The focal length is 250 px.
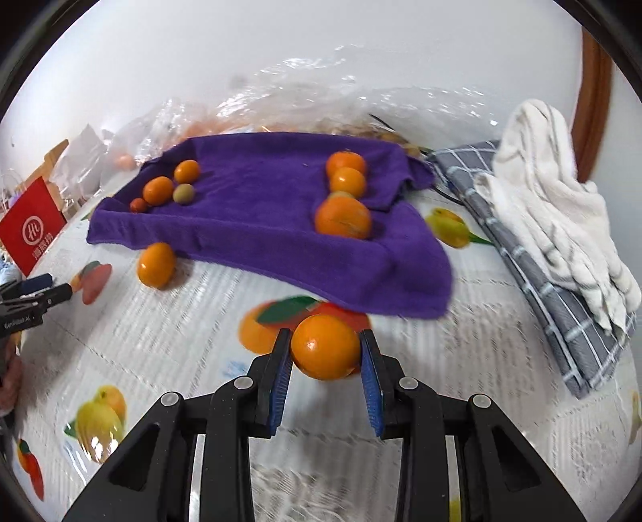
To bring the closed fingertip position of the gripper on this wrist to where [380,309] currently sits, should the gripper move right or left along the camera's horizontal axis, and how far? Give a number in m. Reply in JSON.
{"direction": "right", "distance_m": 0.034}

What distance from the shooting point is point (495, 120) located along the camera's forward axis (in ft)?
0.782

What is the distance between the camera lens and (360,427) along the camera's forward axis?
0.111m

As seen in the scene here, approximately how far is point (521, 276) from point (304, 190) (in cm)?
22.5

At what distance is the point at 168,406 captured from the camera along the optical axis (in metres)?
0.059

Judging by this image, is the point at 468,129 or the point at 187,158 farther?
the point at 187,158

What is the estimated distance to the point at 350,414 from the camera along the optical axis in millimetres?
116

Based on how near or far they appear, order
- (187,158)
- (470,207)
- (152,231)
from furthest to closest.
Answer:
1. (187,158)
2. (470,207)
3. (152,231)

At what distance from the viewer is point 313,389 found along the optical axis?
12.6cm

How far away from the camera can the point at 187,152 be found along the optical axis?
0.305m

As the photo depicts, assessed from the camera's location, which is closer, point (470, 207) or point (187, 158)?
point (470, 207)

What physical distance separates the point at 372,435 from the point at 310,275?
0.347 feet

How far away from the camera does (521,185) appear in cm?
17.9

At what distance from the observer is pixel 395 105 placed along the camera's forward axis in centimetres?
24.8

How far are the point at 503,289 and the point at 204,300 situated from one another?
0.238 m

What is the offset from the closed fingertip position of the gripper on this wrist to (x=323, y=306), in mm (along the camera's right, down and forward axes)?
(-3, -14, 32)

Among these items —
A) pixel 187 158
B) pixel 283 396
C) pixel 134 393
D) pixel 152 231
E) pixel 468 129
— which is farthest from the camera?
pixel 187 158

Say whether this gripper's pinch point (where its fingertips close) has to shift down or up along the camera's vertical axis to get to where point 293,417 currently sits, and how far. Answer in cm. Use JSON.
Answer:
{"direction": "down", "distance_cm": 4.0}

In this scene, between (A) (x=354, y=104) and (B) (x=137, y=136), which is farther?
(B) (x=137, y=136)

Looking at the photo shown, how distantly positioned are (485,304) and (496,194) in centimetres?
10.9

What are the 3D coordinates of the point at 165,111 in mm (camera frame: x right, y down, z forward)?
(-291, -294, 305)

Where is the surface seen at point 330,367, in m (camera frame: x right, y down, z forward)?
(0.002, 0.039, 0.098)

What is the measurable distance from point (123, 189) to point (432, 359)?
1.203ft

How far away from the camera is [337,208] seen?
6.78 inches

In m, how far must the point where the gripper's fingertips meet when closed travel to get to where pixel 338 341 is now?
0.030

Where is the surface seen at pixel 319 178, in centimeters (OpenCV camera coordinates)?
(-0.7, -10.5, 26.2)

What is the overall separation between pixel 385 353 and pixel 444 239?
0.128 meters
